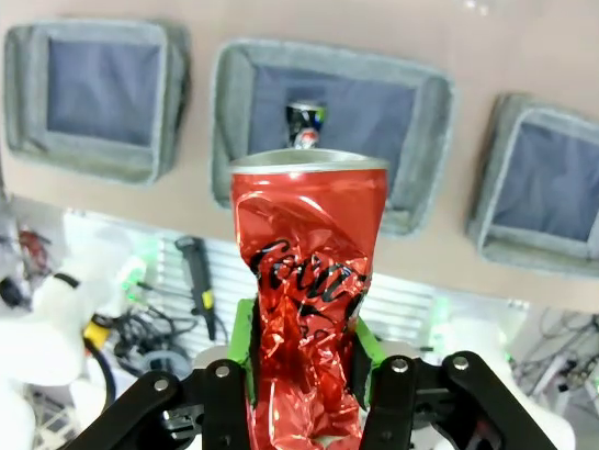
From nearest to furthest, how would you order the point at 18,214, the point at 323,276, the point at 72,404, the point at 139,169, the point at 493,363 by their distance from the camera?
the point at 323,276
the point at 139,169
the point at 493,363
the point at 18,214
the point at 72,404

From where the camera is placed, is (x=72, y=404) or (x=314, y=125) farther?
(x=72, y=404)

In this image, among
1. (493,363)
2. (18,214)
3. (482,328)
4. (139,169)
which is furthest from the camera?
(18,214)

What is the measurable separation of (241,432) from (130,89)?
56.4 centimetres

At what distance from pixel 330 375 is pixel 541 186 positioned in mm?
542

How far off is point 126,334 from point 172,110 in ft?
2.198

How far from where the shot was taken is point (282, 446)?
0.440 ft

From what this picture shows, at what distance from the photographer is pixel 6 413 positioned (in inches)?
17.37

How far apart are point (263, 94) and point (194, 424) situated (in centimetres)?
48.0

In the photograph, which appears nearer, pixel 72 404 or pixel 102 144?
pixel 102 144

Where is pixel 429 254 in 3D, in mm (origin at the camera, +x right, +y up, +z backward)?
(203, -45, -605)

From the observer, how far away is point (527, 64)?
1.522ft

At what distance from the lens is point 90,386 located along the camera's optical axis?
3.129 feet

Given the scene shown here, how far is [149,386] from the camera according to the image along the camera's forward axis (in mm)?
97

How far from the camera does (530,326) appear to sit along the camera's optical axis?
5.773 feet

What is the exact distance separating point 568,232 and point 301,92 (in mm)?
478

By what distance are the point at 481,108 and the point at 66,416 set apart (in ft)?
10.339

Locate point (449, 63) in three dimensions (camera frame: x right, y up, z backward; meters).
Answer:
(0.201, 0.214, -0.481)

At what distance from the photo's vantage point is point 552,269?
0.510 m

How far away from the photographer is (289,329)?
13.0 centimetres

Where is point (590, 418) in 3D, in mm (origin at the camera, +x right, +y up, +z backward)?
(2009, -1317, -1989)

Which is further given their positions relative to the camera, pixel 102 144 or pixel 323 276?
pixel 102 144

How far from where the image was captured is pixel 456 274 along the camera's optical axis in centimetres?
61.6
